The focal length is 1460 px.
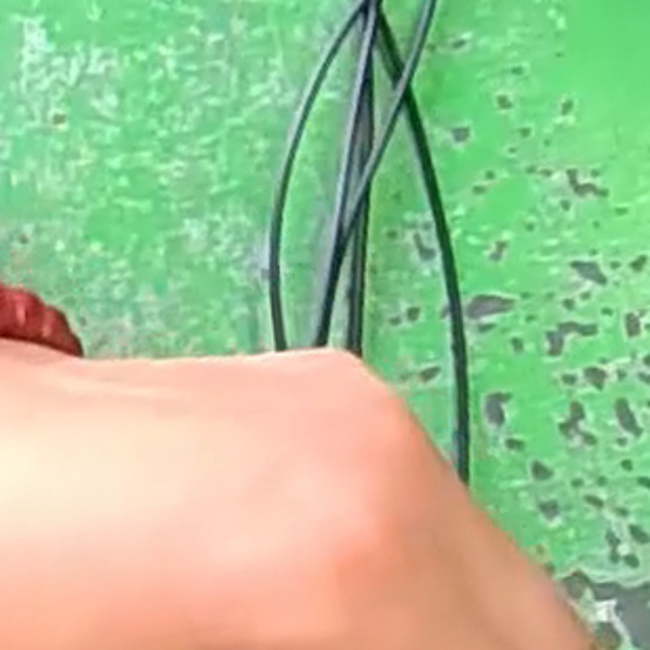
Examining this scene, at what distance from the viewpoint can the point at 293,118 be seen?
0.289 m

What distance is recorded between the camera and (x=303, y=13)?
11.63 inches

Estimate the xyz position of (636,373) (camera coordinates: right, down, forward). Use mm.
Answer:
(60, 9, 276)

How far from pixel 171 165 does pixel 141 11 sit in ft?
0.111

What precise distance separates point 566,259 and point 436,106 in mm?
40

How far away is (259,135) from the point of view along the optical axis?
29.0 cm

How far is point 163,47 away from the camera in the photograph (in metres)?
0.295

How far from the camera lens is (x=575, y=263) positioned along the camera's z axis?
282 mm

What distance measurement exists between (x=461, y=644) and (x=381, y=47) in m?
0.152

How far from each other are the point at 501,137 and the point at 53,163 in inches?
3.47

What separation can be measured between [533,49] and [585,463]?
0.278ft

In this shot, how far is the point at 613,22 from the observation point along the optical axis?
0.965 ft

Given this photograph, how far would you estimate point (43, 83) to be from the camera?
11.57 inches

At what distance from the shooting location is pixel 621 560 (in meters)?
0.269

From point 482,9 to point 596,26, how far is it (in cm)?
2.4

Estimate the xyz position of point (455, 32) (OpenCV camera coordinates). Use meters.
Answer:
(0.026, -0.059, 0.292)

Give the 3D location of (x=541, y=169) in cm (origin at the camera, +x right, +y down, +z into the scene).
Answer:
(4.3, -3.1, 28.7)

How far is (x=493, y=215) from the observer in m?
0.285
